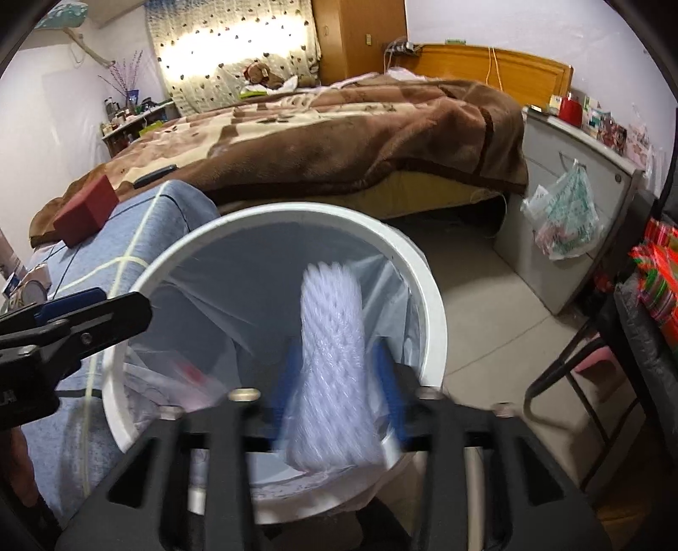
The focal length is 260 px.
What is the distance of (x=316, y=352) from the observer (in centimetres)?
11.7

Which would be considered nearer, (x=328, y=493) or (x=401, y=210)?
(x=328, y=493)

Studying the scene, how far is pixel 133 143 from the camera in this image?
1012 millimetres

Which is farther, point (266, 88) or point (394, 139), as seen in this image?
point (266, 88)

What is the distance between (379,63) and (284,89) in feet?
2.735

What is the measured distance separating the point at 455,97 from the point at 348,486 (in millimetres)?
1012

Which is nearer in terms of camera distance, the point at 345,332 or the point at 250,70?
the point at 345,332

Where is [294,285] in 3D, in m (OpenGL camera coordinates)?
(-0.037, -0.003, -0.252)

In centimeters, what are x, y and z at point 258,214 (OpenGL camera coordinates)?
(-6.7, 6.1, -22.3)

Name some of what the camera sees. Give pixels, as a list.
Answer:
- foam net (333, 339)

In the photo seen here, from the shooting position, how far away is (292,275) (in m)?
0.248

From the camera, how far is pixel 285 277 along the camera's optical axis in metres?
0.250

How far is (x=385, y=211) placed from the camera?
0.633 m

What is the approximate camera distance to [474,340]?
636 mm

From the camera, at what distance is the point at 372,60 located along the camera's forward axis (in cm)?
135.9

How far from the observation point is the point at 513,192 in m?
0.640

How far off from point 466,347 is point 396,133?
0.584 metres

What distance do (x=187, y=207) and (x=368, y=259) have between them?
1.059 ft
